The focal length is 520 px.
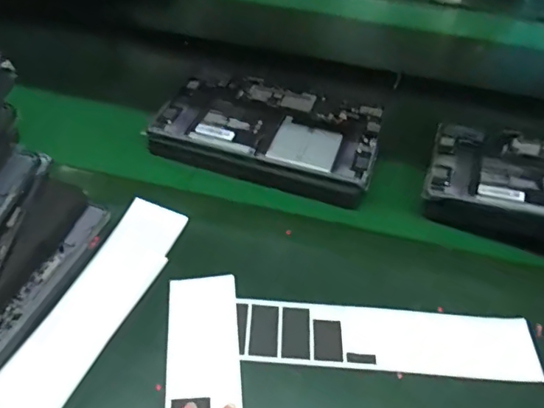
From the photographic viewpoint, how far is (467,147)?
0.602 m

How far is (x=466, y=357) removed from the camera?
430 millimetres

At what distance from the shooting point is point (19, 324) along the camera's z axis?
1.313ft

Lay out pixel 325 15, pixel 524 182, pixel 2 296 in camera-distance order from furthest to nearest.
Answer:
pixel 325 15 → pixel 524 182 → pixel 2 296

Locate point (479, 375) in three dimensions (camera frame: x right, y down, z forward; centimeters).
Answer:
(16.7, 13.8, 42.0)

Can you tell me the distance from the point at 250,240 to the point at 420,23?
2.736ft

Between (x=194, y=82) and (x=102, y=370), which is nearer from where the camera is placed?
(x=102, y=370)

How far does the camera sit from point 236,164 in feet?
1.874

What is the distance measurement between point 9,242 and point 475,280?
0.411 m

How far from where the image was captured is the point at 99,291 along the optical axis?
452mm

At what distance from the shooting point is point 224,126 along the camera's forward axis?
0.609 meters

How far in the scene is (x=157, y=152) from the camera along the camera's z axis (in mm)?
595

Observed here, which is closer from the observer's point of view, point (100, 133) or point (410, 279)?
point (410, 279)

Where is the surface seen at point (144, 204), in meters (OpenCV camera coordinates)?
(-0.129, 0.000, 0.523)

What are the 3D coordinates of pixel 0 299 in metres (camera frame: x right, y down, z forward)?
(-0.207, 0.073, 0.393)

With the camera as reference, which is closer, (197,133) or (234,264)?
(234,264)

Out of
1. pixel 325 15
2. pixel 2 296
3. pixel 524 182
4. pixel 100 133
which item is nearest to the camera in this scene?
pixel 2 296

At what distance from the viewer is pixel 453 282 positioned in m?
0.486

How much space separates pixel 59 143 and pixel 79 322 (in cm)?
22.1

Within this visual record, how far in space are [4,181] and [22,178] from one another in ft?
0.045

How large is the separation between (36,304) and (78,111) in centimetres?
29.9

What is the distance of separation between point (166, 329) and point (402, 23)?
957mm

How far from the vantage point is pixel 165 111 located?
24.49 inches
